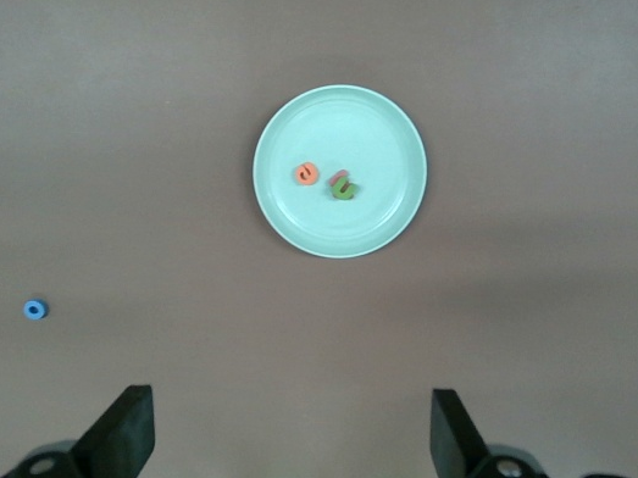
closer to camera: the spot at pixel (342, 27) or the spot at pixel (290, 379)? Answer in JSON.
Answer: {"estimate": "spot at pixel (342, 27)"}
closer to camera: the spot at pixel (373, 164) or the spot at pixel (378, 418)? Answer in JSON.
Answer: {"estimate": "spot at pixel (373, 164)"}
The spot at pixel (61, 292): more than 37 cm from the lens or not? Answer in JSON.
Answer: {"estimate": true}
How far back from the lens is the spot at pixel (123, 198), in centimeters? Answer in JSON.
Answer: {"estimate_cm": 56.9}
